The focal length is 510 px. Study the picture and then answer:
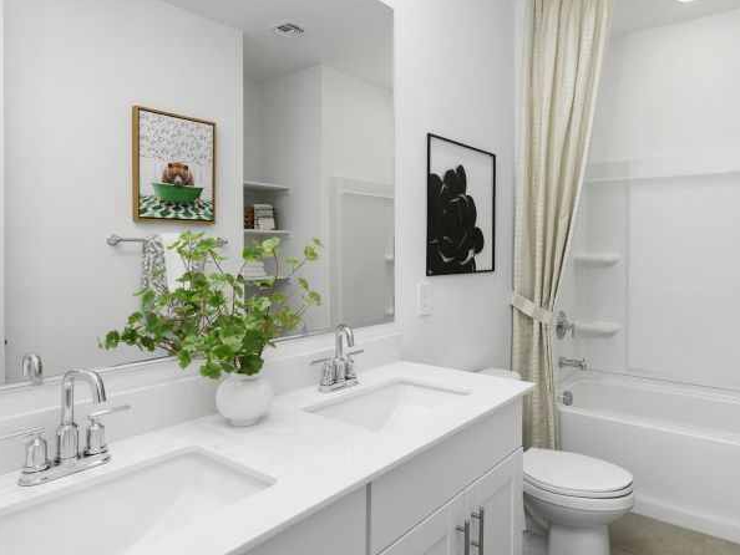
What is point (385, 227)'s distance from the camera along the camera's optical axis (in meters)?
1.81

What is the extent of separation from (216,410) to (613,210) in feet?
8.51

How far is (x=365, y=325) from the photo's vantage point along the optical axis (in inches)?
69.1

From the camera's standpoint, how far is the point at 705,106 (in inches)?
104

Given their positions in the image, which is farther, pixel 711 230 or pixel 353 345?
pixel 711 230

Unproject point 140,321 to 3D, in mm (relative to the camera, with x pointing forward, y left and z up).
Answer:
(1161, 494, -93)

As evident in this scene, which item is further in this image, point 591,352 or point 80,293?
point 591,352

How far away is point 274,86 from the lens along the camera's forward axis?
4.57 feet

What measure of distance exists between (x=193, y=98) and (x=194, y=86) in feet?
0.10

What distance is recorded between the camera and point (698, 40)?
263cm

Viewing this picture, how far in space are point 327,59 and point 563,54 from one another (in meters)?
1.37

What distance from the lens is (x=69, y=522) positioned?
92 centimetres

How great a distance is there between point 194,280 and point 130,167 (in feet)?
0.89

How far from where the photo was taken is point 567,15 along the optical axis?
2.34m

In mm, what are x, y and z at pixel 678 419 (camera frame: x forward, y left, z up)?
(2707, -1699, -782)

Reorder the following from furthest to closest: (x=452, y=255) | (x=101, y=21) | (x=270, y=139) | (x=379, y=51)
(x=452, y=255)
(x=379, y=51)
(x=270, y=139)
(x=101, y=21)

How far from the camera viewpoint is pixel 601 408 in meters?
2.91

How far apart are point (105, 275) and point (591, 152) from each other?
2.84m

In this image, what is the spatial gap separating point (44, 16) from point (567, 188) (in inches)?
79.4

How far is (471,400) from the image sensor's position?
4.56 feet

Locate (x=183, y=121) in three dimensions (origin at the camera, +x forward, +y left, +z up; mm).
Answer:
(1198, 425, 363)

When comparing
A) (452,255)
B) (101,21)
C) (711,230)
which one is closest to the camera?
(101,21)

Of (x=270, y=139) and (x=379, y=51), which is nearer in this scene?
(x=270, y=139)
